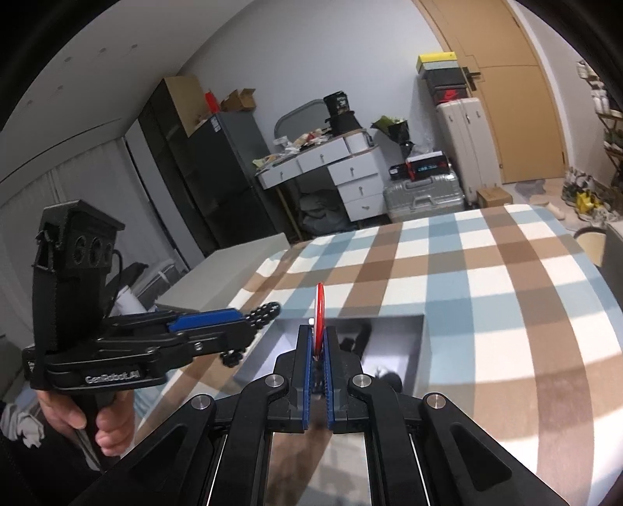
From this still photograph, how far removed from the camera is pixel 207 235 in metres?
2.619

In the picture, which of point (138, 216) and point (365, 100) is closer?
point (365, 100)

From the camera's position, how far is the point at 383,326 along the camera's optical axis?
0.743 ft

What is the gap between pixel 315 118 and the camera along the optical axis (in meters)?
1.767

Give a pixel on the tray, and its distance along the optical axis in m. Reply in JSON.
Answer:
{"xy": [389, 331], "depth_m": 0.227}

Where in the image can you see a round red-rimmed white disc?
(319, 315)

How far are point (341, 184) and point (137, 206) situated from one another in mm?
2907

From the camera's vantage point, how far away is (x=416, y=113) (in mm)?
1497

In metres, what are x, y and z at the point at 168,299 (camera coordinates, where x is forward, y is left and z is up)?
(0.663, 0.483, -0.095)

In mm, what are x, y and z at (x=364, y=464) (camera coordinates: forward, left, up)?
(154, -40, -166)

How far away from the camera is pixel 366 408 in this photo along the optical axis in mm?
70

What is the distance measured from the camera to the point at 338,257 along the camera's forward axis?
530 millimetres

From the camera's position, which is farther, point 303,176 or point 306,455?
point 303,176

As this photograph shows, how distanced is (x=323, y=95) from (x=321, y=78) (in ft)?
0.536

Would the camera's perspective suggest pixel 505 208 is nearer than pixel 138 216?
Yes

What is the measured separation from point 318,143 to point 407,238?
1411mm

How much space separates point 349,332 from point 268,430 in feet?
0.640

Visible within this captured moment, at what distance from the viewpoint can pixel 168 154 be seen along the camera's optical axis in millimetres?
2119

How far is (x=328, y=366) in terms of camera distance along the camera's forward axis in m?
0.090
